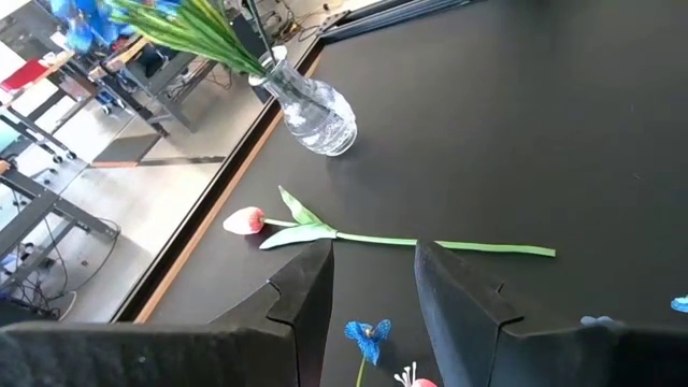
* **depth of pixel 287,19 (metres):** 4.11
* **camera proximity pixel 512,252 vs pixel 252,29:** pixel 512,252
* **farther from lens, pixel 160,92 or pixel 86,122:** pixel 86,122
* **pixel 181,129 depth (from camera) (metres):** 3.72
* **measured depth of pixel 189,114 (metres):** 3.88
